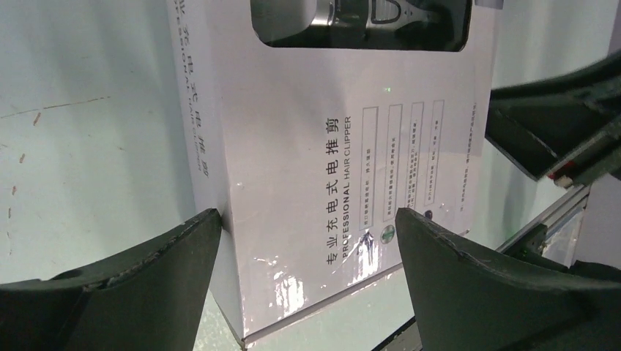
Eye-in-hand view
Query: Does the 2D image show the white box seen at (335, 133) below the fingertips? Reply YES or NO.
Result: NO.
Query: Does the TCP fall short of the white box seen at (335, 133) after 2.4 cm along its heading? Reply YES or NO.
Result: YES
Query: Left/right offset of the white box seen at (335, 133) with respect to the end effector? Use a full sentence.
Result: The left-right offset of the white box seen at (335, 133) with respect to the end effector is 0.5 in right.
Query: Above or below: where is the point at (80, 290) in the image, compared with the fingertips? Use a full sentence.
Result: In the image, the point at (80, 290) is below the fingertips.
